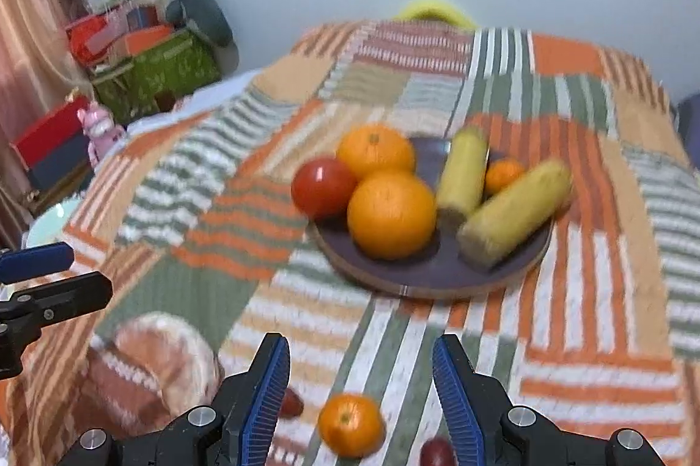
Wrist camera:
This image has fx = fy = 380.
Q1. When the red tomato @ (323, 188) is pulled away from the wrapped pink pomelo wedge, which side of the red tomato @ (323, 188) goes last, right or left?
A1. left

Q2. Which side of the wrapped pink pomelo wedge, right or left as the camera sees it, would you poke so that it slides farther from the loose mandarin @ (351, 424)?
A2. right

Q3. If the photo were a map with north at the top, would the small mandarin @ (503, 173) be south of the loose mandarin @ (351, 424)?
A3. no

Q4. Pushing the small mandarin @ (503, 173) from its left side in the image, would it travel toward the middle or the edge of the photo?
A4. the edge

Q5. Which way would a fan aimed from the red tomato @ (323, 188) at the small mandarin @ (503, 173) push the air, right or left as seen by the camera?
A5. right

